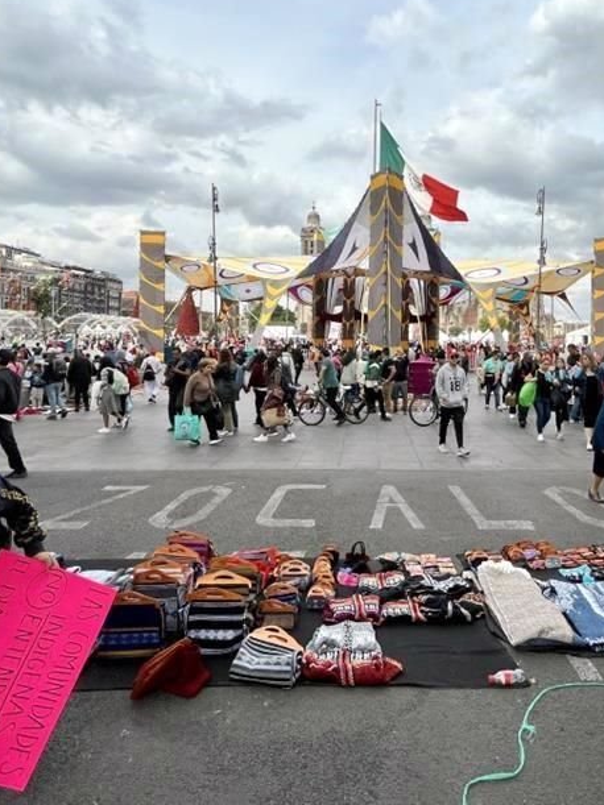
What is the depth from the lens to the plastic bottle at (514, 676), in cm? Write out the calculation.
Edges: (486, 680), (536, 680)
Actual span parallel to the image plane: about 27.7 cm
Apparent span = 536 - 486 = 50 px
Focal length: about 650 px
Depth = focal length * actual span / apparent span = 650 * 27.7 / 50 = 360.1 cm
